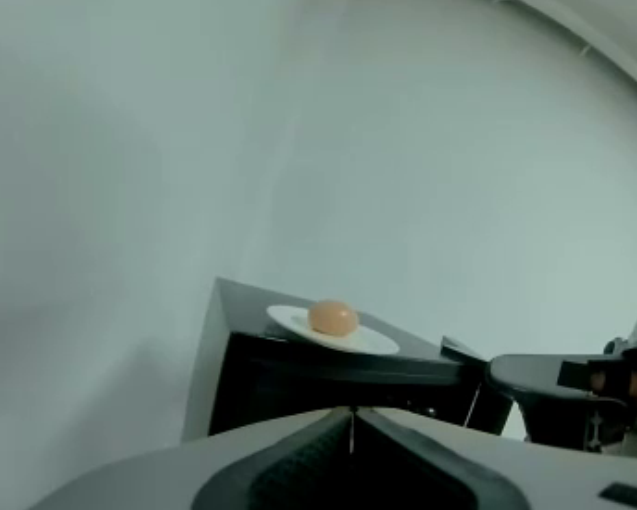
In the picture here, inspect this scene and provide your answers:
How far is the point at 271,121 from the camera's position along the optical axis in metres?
1.002

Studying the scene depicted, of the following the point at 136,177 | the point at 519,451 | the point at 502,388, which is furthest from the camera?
the point at 136,177

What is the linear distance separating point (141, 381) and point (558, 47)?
235.0 cm

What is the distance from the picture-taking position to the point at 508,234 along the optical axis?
0.966 m

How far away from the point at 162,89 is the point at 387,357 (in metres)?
0.678

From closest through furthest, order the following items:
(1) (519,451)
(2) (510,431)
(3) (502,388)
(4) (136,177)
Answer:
(1) (519,451) < (3) (502,388) < (4) (136,177) < (2) (510,431)

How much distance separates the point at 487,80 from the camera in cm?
100.2

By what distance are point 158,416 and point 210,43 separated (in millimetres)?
1134

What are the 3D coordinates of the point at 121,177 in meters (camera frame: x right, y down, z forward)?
(-0.404, -0.161, 0.511)

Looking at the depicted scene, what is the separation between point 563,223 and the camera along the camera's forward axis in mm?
955

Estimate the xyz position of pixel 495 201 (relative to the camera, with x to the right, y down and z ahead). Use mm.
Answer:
(696, -223, 975)

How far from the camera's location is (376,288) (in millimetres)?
979

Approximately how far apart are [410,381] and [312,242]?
0.720 metres

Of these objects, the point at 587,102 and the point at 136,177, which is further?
the point at 587,102

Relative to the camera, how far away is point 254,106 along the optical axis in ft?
3.246

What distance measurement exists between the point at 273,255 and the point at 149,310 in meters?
0.441

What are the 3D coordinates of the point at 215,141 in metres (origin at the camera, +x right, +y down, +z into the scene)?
(-0.321, -0.350, 0.825)

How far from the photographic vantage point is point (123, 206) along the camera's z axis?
1.775 feet

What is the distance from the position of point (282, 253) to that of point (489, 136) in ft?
3.158

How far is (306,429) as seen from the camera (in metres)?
0.088

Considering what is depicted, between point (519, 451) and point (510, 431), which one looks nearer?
point (519, 451)

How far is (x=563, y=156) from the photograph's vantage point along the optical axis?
0.968 metres
